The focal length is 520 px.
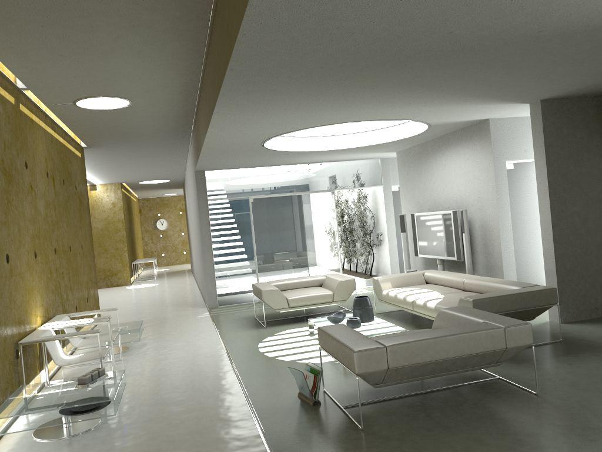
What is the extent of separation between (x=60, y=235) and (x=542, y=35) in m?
6.33

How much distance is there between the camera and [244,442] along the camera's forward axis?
3723mm

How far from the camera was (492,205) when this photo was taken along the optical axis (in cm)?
739

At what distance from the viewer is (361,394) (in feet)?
14.7

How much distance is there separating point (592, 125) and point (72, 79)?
612 centimetres

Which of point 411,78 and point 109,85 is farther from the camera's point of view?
point 109,85

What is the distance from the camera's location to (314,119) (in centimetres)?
612

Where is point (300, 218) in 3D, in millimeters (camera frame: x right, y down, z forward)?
(-18, -162, 10663)

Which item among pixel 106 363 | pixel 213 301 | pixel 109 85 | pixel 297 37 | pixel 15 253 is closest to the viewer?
pixel 297 37

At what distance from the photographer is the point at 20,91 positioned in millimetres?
5876

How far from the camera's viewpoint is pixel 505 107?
653cm

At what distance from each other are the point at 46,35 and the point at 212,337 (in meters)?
4.51

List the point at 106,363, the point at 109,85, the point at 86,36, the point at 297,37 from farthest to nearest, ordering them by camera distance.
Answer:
the point at 106,363 → the point at 109,85 → the point at 86,36 → the point at 297,37

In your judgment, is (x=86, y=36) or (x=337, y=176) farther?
(x=337, y=176)

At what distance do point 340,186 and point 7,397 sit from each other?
7.59 metres

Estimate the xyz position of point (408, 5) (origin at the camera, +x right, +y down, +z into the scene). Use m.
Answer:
(0.61, -1.26, 2.98)

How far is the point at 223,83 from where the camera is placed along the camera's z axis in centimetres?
420

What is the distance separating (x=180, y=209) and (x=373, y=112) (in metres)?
19.9

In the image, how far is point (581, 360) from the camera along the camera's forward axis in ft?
15.8

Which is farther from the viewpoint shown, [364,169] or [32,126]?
[364,169]

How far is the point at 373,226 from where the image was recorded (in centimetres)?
1189

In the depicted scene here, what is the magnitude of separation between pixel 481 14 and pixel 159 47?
3.02 metres

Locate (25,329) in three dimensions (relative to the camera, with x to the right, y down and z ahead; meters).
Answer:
(-2.75, 1.03, 5.21)
